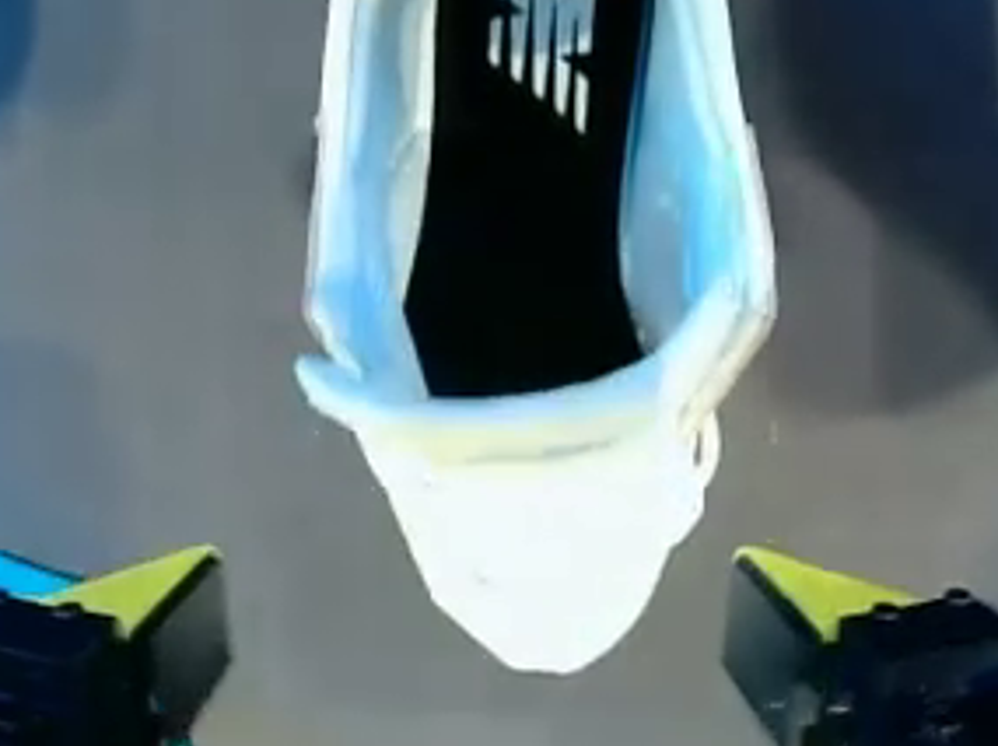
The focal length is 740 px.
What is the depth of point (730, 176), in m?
0.14
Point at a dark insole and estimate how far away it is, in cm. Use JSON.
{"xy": [513, 299], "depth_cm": 21.9}
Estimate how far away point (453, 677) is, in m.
0.32
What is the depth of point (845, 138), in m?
0.22
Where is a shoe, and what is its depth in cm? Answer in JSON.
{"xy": [537, 225], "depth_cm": 20.9}
